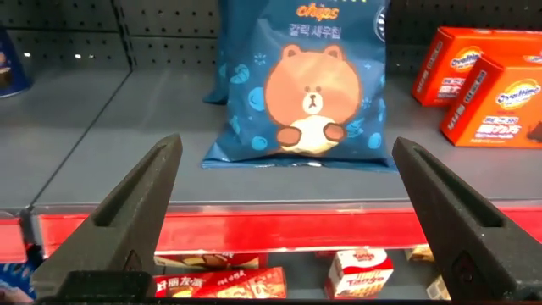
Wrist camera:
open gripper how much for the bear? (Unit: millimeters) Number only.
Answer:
84
